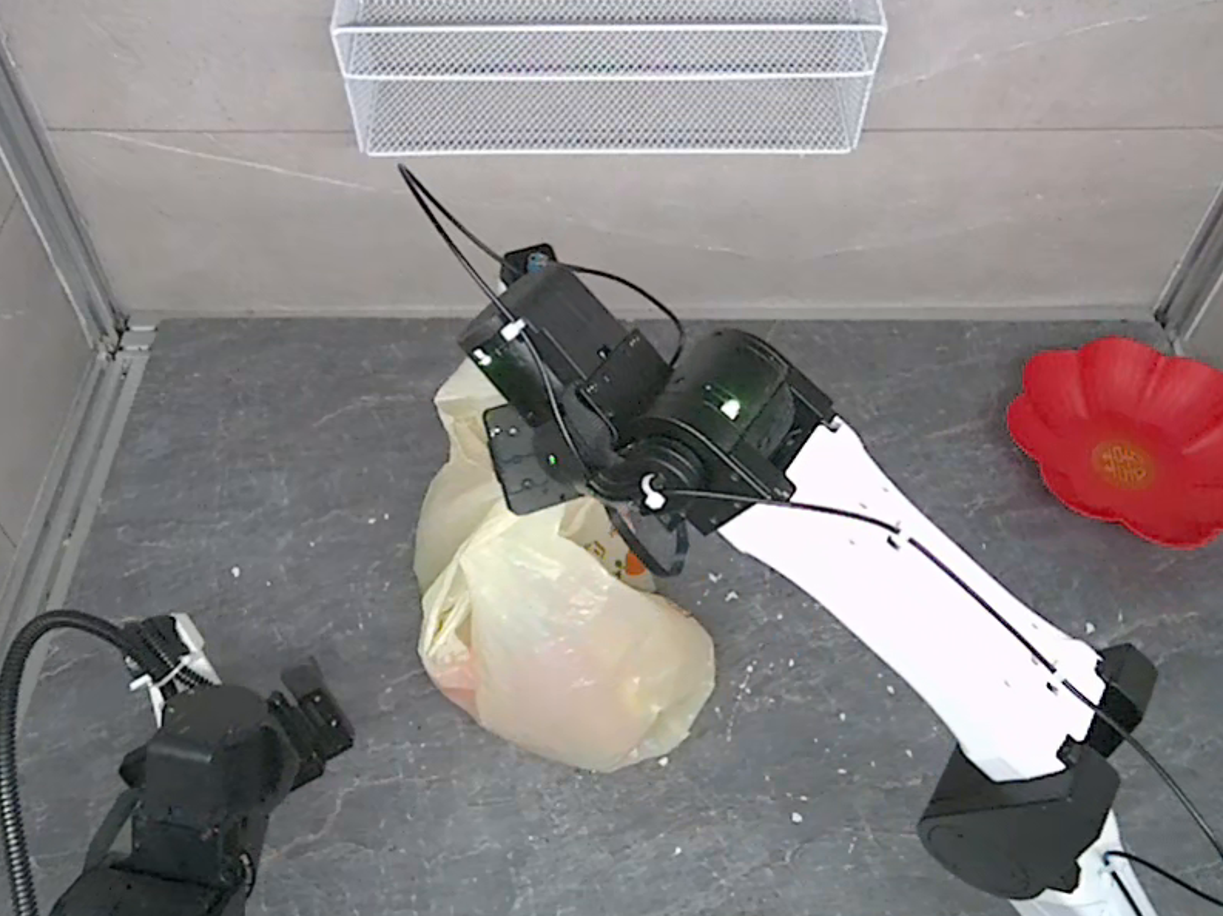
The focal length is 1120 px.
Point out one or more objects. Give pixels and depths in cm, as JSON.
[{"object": "red flower-shaped plastic plate", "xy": [1157, 444], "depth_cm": 112.3}, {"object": "white wire mesh basket", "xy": [781, 63], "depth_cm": 89.8}]
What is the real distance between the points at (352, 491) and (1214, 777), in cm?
79.1
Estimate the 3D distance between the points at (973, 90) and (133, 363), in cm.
90.7
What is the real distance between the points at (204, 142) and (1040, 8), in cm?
78.4
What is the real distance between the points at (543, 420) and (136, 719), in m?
0.590
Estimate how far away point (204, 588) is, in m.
1.020
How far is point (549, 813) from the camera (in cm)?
88.7
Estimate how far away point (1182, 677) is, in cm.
96.4
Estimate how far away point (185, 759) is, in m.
0.592
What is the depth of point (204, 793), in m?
0.593
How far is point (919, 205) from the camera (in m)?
1.162
